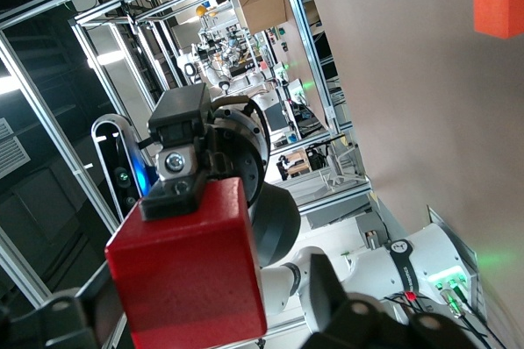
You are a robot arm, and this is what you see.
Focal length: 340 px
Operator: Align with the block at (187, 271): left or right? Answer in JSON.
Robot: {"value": "left"}
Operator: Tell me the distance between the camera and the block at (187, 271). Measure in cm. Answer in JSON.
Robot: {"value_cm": 12.6}
